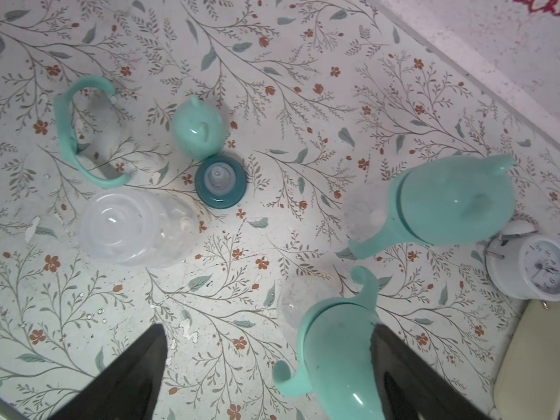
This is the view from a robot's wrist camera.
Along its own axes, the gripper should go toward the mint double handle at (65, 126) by 22.1 cm to the left and 4.7 cm up.
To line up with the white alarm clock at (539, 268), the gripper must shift right.
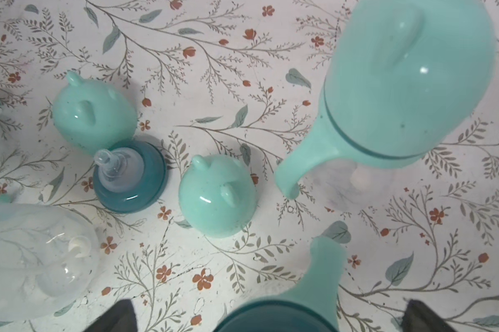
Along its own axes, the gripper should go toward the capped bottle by 5.1 cm to the right and 6.4 cm up.
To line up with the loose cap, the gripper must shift left.
